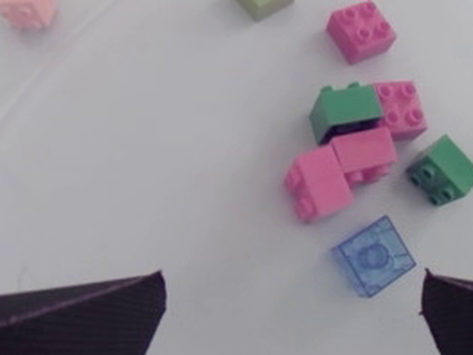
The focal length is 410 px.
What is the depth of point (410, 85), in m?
0.230
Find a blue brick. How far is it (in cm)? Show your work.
Pixel: (374, 260)
Endpoints: (357, 232), (391, 283)
Size in the image = √((391 - 357)² + (283 - 232)²) = 61 px
True size ≈ 3.2 cm
Distance = focal length · true size / size in the image = 410 · 3.2 / 61 = 21.5 cm
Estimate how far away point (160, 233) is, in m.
0.210
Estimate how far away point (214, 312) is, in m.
0.204
